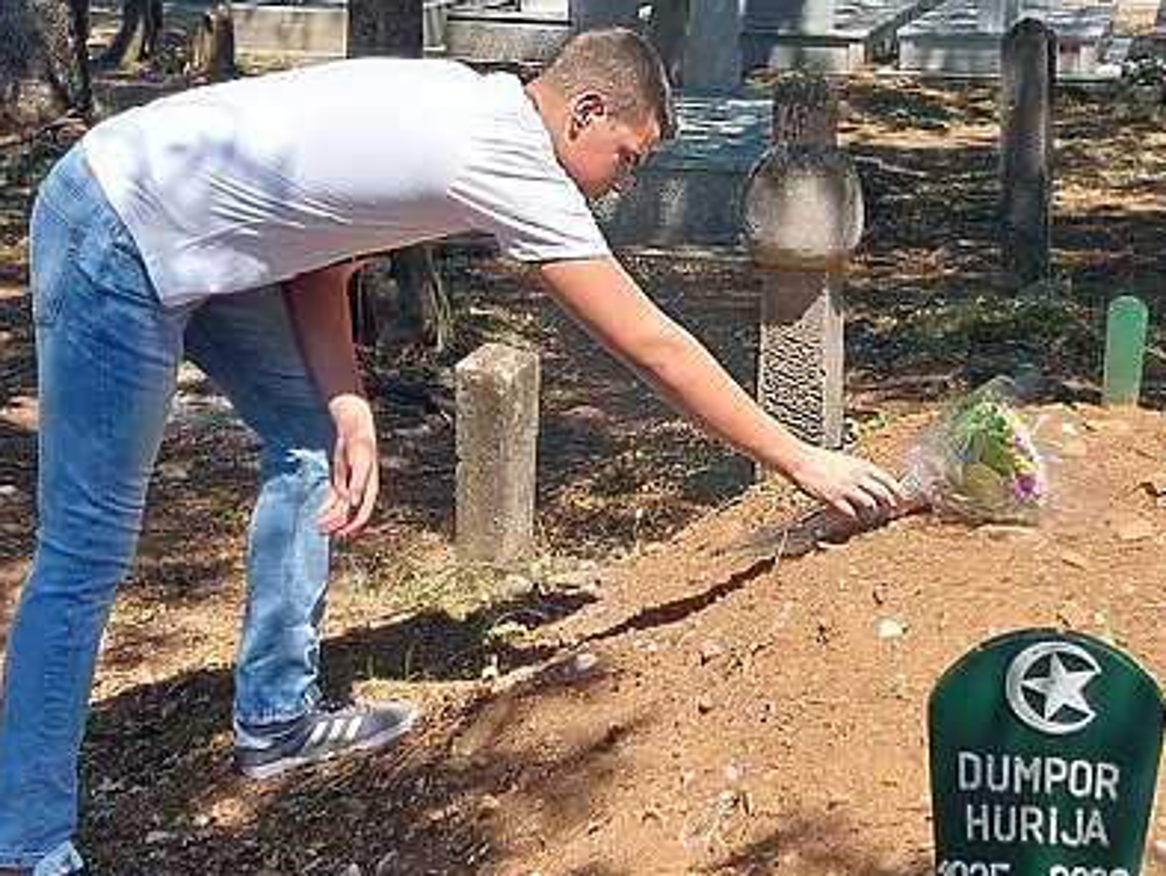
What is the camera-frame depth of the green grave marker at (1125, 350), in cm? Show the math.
Edges: (1128, 295), (1122, 406)
Actual span across the view ≈ 28.1 cm
Span in the image = sqrt((1128 - 1122)^2 + (406 - 295)^2) = 111 px
Focal length ≈ 2310 px
Depth = focal length * actual span / span in the image = 2310 * 28.1 / 111 = 584.8 cm
